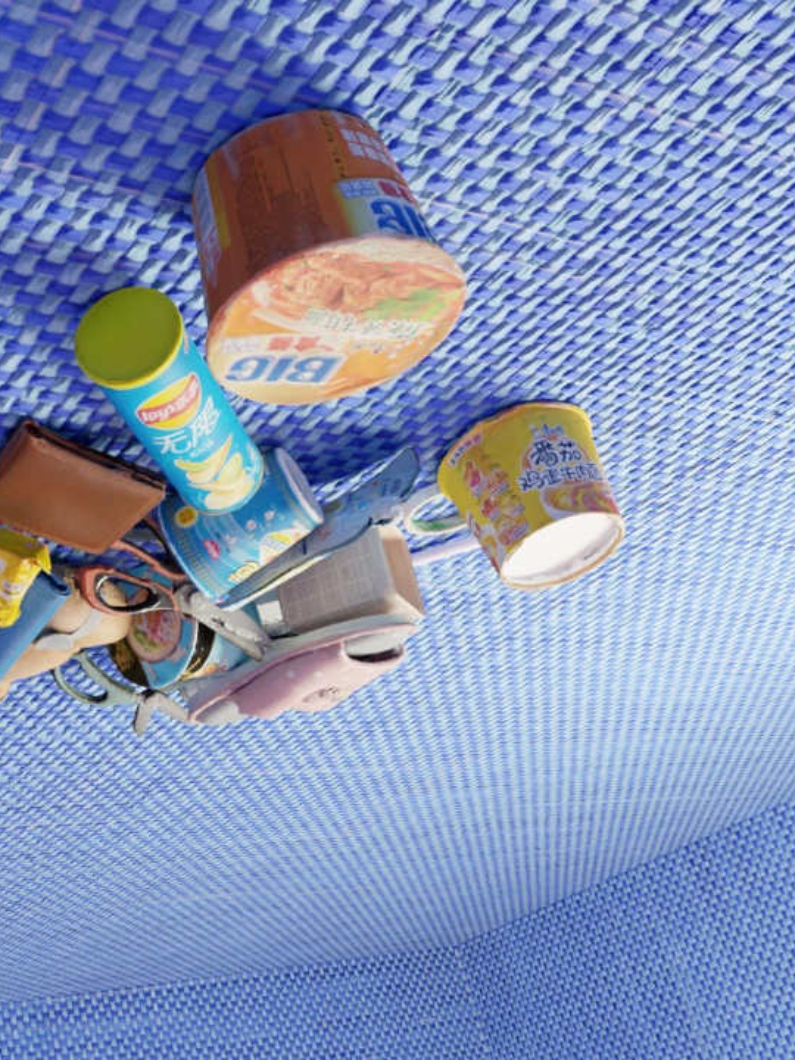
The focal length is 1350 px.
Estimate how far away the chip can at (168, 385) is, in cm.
93.2
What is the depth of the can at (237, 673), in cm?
137.9
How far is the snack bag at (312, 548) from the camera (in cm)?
112.1
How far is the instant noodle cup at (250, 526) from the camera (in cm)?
108.2
